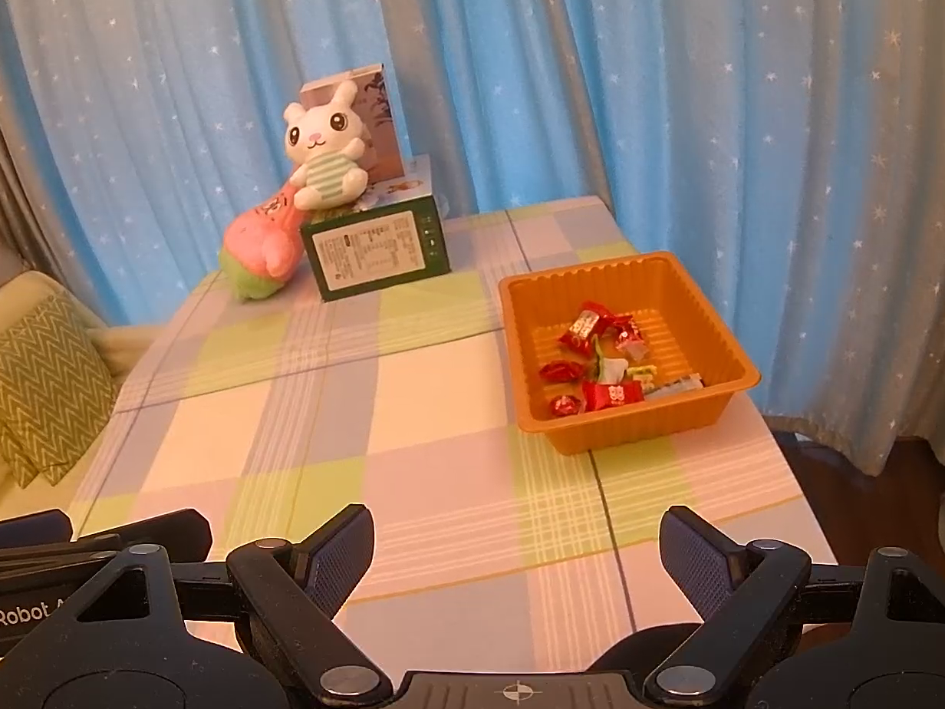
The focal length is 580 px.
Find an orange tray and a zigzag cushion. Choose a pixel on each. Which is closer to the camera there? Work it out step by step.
Orange tray: pixel (702, 306), depth ≈ 57.7 cm
Zigzag cushion: pixel (35, 384), depth ≈ 107.5 cm
Comparison: 57.7 < 107.5
Closer: orange tray
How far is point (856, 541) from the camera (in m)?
1.187
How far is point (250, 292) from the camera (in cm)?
87.5
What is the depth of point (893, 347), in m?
1.105
